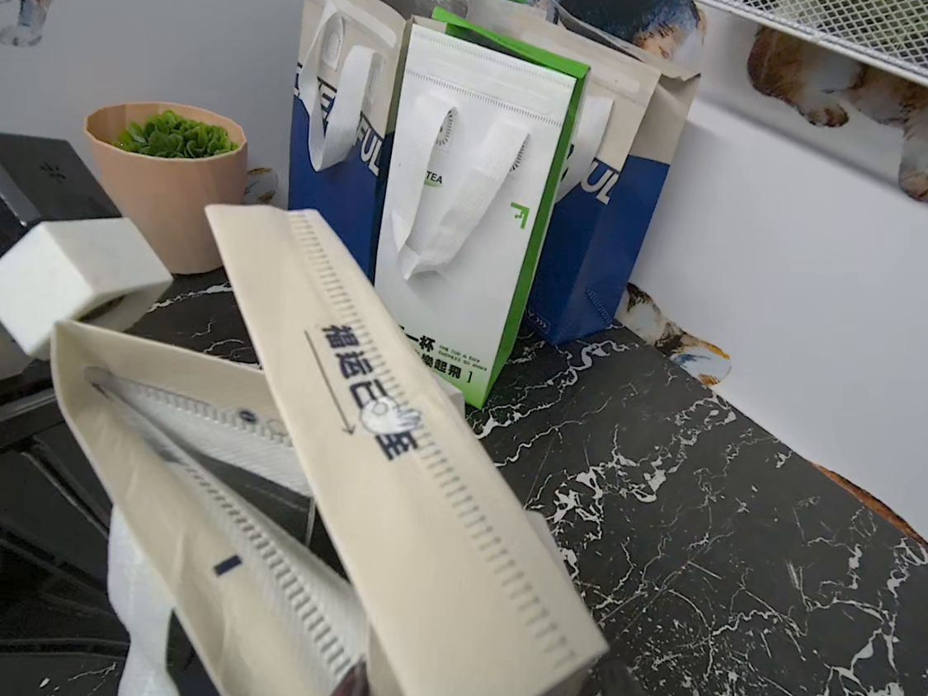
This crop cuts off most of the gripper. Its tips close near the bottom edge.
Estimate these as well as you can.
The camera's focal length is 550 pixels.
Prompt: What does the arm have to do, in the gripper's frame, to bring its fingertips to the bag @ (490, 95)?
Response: Left by 0 centimetres, up by 8 centimetres, forward by 36 centimetres

